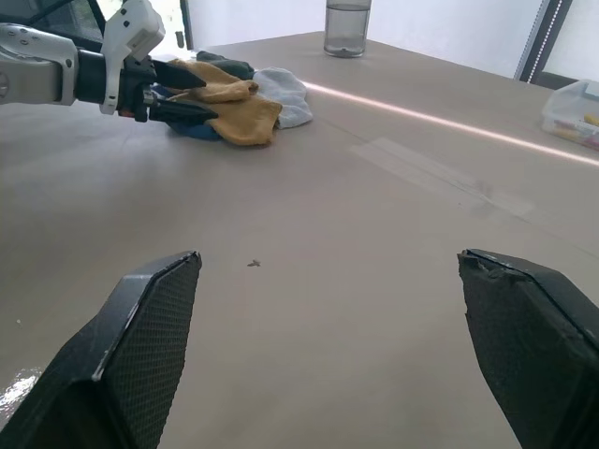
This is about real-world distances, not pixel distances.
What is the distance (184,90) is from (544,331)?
0.451 metres

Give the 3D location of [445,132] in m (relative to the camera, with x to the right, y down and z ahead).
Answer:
(0.180, -0.113, 0.439)

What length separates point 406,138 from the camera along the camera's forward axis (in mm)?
420

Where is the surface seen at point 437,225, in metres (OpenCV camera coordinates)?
(0.114, 0.000, 0.294)

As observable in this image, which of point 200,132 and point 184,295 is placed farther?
point 200,132

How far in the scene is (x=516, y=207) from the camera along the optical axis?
0.317 metres

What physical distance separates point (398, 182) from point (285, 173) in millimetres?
106

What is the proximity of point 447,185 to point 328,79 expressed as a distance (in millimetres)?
330

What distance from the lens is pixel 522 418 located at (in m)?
0.069

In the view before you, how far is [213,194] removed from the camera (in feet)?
1.054

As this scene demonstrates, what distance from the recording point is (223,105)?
428 mm

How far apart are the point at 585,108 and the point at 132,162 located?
556mm

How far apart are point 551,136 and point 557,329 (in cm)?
48.2

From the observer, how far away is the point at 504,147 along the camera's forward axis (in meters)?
0.412

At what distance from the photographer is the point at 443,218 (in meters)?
0.302

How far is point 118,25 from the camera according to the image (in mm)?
342

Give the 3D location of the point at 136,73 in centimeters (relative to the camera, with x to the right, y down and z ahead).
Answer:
(-15.4, -14.8, 35.3)

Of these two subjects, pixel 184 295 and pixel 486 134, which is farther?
pixel 486 134

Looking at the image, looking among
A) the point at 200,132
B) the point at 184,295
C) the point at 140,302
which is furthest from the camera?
the point at 200,132

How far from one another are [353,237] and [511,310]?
20.5cm

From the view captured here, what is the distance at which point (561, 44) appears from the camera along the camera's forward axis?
69.5cm

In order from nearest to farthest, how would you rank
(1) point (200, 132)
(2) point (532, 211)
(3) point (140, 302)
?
(3) point (140, 302)
(2) point (532, 211)
(1) point (200, 132)

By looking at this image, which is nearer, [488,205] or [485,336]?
[485,336]
